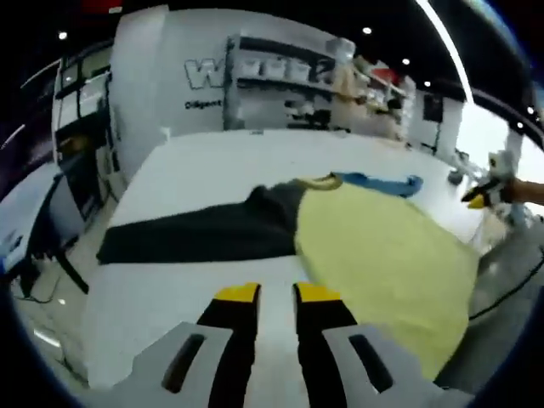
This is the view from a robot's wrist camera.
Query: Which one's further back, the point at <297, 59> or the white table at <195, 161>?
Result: Measured from the camera, the farther of the point at <297, 59> and the white table at <195, 161> is the point at <297, 59>.
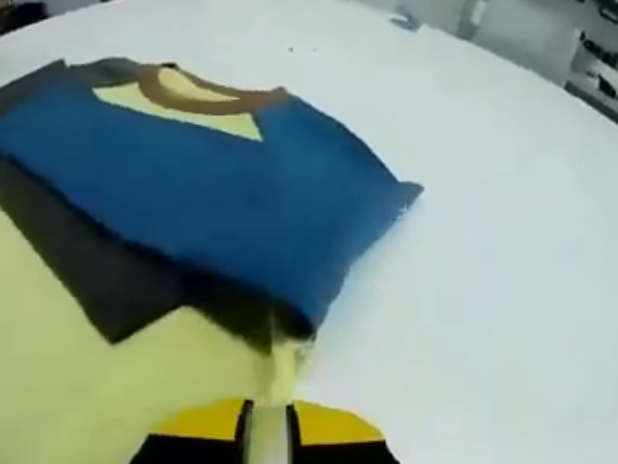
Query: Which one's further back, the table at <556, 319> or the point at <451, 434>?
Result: Measured from the camera, the farther of the table at <556, 319> and the point at <451, 434> is the table at <556, 319>.
